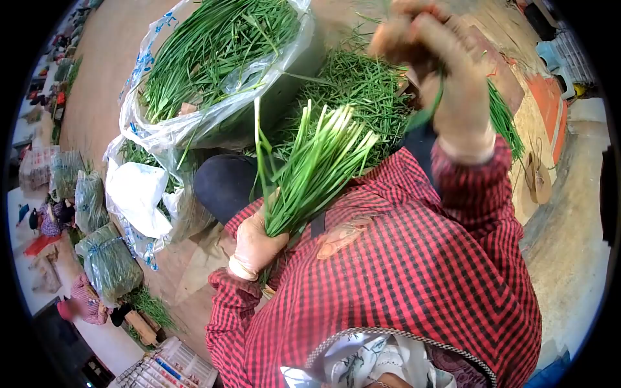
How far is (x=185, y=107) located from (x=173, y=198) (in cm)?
23.5

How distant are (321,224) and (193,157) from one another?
1.503 feet

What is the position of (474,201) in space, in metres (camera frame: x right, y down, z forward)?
(0.190, 0.006, 0.177)

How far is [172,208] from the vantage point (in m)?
0.437

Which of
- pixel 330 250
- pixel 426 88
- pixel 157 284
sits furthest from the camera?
pixel 157 284

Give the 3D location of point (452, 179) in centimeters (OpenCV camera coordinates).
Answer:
(15.2, -1.9, 17.7)

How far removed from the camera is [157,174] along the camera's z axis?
0.435 m

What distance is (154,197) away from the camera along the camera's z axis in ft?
1.426

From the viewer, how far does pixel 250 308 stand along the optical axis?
0.989 feet

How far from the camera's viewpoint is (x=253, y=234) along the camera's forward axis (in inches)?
12.05

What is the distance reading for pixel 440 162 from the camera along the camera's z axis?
0.194 meters

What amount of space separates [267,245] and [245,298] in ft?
0.357

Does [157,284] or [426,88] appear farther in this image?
[157,284]

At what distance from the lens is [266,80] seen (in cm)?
36.0

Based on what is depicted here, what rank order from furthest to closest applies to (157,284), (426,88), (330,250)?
(157,284), (330,250), (426,88)

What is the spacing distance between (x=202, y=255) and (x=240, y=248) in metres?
0.780

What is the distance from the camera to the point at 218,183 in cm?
36.1

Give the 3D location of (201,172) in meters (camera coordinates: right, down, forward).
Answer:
(-0.232, -0.049, 0.365)

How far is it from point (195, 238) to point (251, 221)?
0.795 meters

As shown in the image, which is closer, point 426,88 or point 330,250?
point 426,88

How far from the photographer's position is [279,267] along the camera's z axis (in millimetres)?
384

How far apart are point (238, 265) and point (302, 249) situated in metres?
0.119
